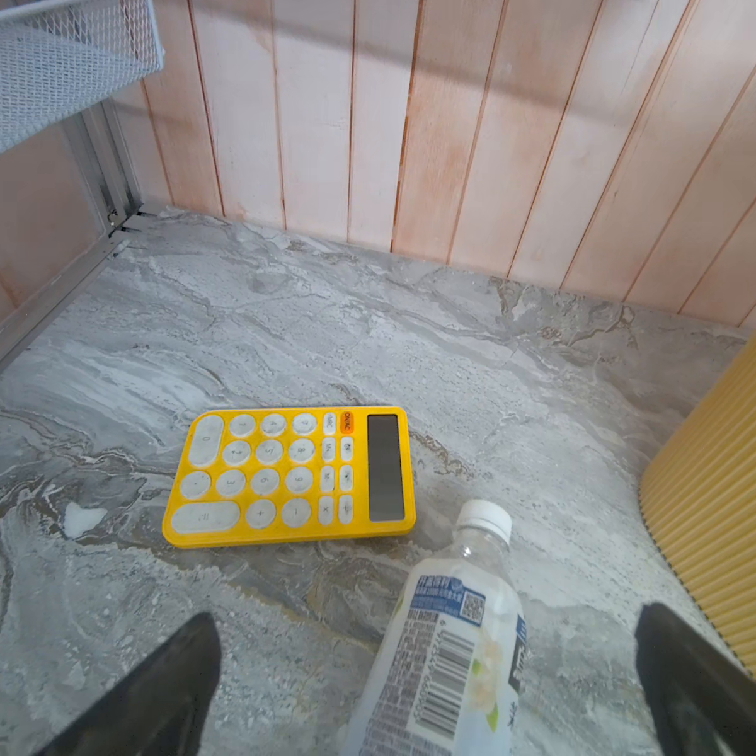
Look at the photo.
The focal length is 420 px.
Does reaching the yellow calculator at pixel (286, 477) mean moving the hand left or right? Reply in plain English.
Compared with the jaws, the yellow calculator at pixel (286, 477) is off to the left.
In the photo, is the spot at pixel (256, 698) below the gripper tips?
Yes.
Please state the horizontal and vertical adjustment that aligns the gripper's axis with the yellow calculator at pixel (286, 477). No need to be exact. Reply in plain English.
The sideways and vertical offset from the gripper's axis to the yellow calculator at pixel (286, 477) is 8 cm left and 7 cm down.
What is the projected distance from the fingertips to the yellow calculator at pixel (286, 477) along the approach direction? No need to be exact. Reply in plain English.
The gripper's remaining advance to be level with the yellow calculator at pixel (286, 477) is 14 cm.
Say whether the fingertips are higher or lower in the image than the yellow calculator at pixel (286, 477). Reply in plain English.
In the image, the fingertips appear lower than the yellow calculator at pixel (286, 477).
